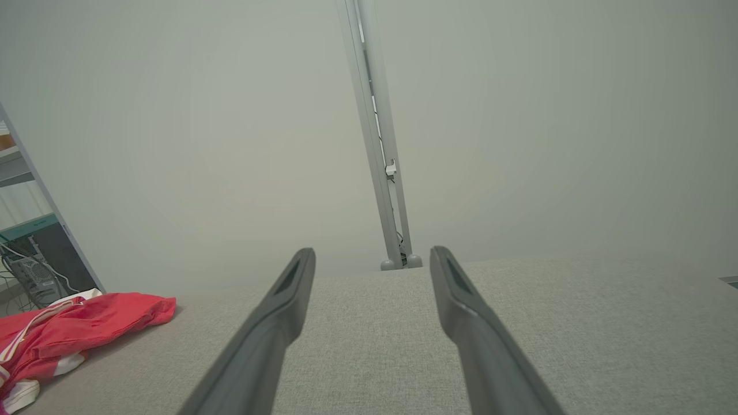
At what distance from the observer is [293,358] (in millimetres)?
295

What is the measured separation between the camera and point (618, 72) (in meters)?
0.544

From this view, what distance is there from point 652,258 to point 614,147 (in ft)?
1.077

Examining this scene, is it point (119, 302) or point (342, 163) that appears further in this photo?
point (342, 163)

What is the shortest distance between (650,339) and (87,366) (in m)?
0.635

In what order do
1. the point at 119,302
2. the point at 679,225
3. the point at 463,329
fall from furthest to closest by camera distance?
the point at 679,225 → the point at 119,302 → the point at 463,329

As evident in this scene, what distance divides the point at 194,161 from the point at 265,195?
0.198 metres

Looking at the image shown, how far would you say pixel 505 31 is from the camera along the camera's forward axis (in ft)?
1.818

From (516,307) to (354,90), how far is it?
52.4cm

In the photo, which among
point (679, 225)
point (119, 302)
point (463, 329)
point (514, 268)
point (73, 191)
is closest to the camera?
point (463, 329)

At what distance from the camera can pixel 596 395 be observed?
20.2 centimetres

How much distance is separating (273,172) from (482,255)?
1.853 feet

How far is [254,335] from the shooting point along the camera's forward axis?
0.223 feet

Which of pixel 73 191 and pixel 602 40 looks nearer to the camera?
pixel 602 40

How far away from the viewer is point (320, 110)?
25.33 inches

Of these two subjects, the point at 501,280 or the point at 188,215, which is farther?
the point at 188,215

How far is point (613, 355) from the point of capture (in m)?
0.231

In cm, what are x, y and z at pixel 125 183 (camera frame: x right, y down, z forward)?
(-66.0, -6.7, 75.0)

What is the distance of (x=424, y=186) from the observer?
0.683 m

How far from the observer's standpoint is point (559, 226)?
2.177ft

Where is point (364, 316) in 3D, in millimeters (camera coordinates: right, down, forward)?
(-4, 133, 343)

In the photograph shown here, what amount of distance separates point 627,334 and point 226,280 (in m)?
0.871

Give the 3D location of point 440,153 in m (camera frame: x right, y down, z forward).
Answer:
(0.167, -0.124, 0.651)
